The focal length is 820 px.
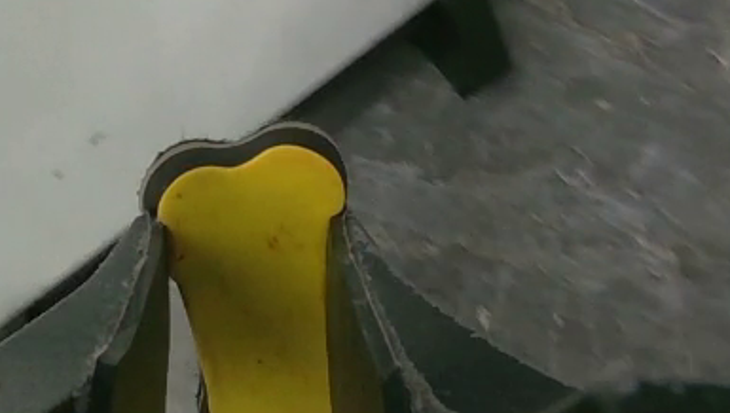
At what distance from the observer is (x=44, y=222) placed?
21.5 cm

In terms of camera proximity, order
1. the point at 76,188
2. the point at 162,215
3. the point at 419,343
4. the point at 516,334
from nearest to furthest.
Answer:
the point at 419,343 < the point at 162,215 < the point at 76,188 < the point at 516,334

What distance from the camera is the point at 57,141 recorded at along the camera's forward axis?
0.207m

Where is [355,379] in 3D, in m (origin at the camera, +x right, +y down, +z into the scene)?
(-0.001, 0.018, 0.089)

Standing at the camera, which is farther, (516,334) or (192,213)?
(516,334)

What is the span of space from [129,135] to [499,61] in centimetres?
10.9

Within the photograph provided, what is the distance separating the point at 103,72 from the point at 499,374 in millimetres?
156

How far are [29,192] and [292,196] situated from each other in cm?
10.3

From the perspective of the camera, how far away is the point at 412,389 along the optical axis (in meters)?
0.076

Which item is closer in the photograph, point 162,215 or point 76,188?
point 162,215

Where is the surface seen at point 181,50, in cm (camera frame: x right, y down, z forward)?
(-4.9, -4.2, 21.2)

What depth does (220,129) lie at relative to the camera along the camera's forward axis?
8.92 inches

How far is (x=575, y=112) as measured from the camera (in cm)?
25.6

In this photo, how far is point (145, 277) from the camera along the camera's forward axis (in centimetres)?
10.8

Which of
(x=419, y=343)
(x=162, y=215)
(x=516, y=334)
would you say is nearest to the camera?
(x=419, y=343)

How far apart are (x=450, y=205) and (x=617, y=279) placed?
51 millimetres

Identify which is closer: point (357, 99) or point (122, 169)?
point (122, 169)

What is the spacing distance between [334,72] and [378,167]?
0.034 m

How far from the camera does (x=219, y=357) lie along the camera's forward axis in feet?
0.474

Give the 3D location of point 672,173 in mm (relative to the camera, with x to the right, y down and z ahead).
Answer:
(88, -10, 252)

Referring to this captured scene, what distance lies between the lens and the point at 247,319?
0.474 feet

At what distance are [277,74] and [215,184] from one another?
0.316ft

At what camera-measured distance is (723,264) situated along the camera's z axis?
247mm
